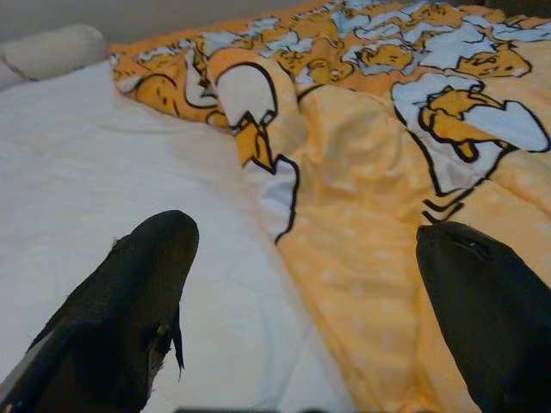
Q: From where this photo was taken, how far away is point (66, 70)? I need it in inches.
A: It's roughly 39.8 in from the lens.
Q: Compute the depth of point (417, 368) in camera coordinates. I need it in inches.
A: Approximately 9.9 in.
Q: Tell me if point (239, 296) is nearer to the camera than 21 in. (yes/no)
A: Yes.
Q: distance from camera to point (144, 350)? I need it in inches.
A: It's 2.7 in away.
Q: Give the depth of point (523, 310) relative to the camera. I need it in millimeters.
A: I'd say 63 mm.
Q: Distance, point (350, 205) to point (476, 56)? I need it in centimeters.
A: Looks like 45.7 cm.
